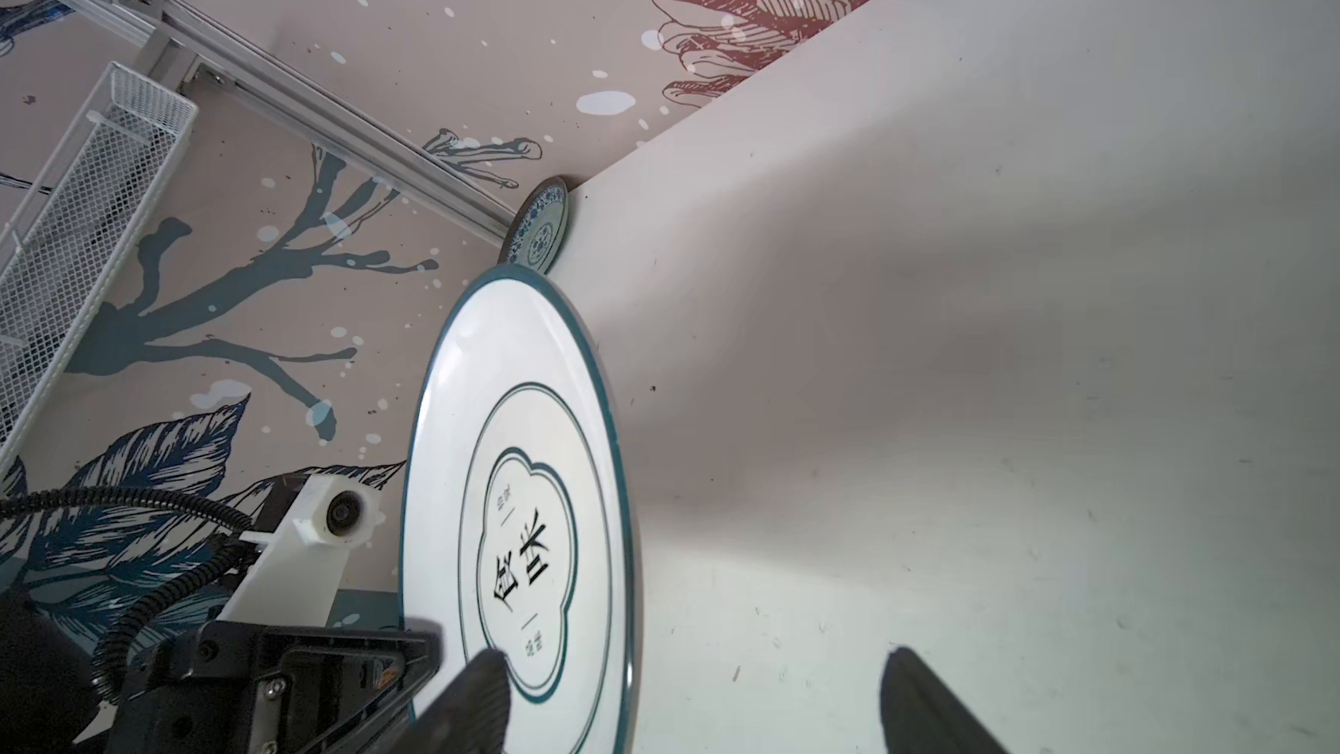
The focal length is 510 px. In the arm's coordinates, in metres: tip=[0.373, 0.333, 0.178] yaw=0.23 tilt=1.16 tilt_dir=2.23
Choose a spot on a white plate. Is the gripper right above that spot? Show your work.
White plate: at (517, 569)
Where the gripper would land: (982, 680)
Error right in the picture ≈ -0.092 m
Error up in the picture ≈ 0.031 m
Picture right, in the arm's axes = (cos(yaw), sin(yaw)) = (cos(0.23), sin(0.23)) = (0.974, 0.228)
Picture up, in the arm's axes = (-sin(yaw), cos(yaw)) = (-0.228, 0.974)
Move = error right · picture right + error up · picture up = -0.092 · (0.974, 0.228) + 0.031 · (-0.228, 0.974) = (-0.097, 0.009) m
Target = tip + move = (0.373, 0.333) + (-0.097, 0.009) = (0.276, 0.342) m
Distance to move = √((-0.097)² + 0.009²) = 0.097 m
Lined up (within 0.02 m)? 0.097 ≥ 0.02, so no
